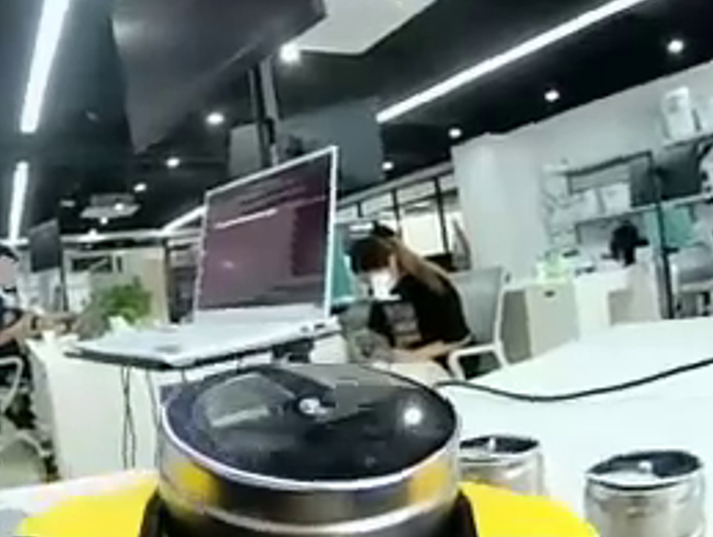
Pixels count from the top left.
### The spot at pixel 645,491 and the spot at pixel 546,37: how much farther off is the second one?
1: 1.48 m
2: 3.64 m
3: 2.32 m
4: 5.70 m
2

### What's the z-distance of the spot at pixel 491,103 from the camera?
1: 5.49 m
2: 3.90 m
1

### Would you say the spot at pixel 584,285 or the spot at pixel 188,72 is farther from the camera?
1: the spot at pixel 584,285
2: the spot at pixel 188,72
1

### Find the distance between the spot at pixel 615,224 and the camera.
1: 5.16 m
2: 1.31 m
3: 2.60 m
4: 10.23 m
1

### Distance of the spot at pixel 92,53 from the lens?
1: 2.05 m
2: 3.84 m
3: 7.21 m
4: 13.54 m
2

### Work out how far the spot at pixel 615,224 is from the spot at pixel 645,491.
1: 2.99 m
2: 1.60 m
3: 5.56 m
3

